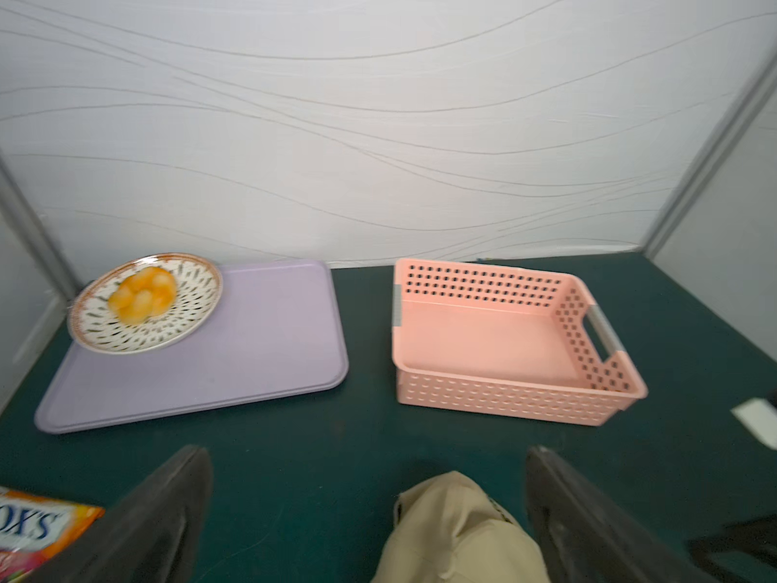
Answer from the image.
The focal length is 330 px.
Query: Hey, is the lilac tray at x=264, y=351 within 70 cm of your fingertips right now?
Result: yep
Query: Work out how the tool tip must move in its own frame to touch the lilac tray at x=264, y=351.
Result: left by 14.8 cm, then down by 21.4 cm, then forward by 32.5 cm
